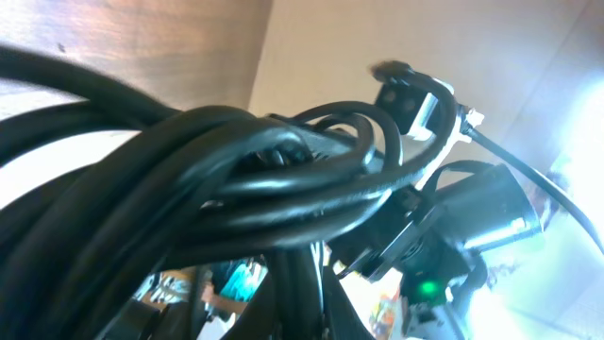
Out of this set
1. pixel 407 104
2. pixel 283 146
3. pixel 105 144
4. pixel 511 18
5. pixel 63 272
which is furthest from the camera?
pixel 511 18

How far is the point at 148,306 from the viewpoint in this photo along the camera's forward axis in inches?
18.22

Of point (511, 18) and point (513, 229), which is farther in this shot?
point (511, 18)

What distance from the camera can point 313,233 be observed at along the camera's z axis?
78 mm

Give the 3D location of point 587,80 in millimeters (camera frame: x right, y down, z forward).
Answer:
(641, -203, 683)

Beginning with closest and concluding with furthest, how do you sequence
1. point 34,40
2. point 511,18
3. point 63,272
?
1. point 63,272
2. point 34,40
3. point 511,18

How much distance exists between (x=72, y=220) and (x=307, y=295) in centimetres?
5.3

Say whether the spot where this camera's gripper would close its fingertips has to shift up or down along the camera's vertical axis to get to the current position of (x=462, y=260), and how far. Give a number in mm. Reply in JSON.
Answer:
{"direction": "down", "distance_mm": 39}

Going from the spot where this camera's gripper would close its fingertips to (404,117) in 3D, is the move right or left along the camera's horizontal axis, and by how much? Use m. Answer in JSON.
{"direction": "right", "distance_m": 0.069}

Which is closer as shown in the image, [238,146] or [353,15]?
[238,146]

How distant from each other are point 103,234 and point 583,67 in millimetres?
937

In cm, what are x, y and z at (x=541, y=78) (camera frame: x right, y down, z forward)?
(54.7, -21.1, 69.5)

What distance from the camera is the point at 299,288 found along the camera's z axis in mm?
73

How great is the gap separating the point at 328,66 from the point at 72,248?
76.0 centimetres

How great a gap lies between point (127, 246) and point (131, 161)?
1.8 cm

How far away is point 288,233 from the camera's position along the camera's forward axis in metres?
0.076

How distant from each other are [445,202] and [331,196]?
186 mm

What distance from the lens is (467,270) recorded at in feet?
0.820

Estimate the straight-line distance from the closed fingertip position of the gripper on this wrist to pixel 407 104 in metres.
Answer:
0.153

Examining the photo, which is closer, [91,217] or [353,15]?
[91,217]

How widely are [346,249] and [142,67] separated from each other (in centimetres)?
33.0

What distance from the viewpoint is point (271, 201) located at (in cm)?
7.7

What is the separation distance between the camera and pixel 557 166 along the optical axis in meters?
0.766

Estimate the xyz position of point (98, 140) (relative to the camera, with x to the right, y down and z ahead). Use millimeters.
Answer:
(-229, -34, 340)

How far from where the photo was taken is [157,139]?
0.230ft

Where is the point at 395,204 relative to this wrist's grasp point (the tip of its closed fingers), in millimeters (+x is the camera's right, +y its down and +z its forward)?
(62, -12, 104)

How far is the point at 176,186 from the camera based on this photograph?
0.217ft
